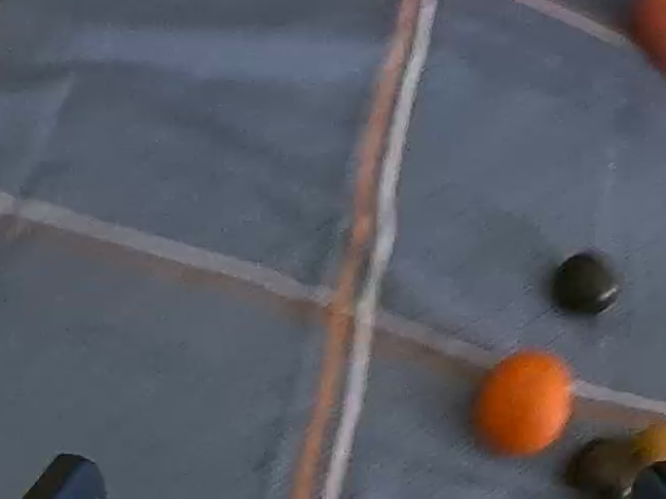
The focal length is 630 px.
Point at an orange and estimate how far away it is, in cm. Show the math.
Location: (525, 402)
Opposite edges: (523, 350), (523, 455)
Size in the image = 455 - 350 = 105 px
Physical size ≈ 3.5 cm
Depth = focal length · physical size / size in the image = 630 · 3.5 / 105 = 21.0 cm
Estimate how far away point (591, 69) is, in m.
0.309
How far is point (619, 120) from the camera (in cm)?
29.7
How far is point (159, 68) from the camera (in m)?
0.237
